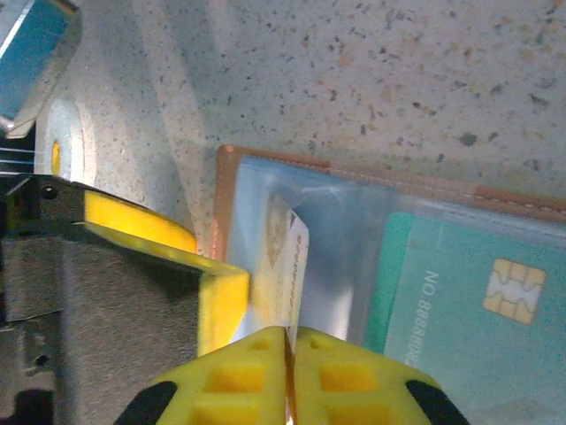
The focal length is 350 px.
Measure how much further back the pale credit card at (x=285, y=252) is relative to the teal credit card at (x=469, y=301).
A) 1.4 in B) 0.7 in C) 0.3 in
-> A) 1.4 in
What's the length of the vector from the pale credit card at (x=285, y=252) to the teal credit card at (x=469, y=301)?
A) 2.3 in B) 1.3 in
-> A) 2.3 in
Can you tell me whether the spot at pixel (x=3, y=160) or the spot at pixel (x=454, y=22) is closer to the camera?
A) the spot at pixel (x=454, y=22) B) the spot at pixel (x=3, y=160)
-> A) the spot at pixel (x=454, y=22)
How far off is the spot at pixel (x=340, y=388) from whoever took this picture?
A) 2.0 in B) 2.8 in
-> B) 2.8 in
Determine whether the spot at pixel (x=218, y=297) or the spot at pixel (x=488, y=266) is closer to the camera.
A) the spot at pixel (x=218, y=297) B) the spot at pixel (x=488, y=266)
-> B) the spot at pixel (x=488, y=266)
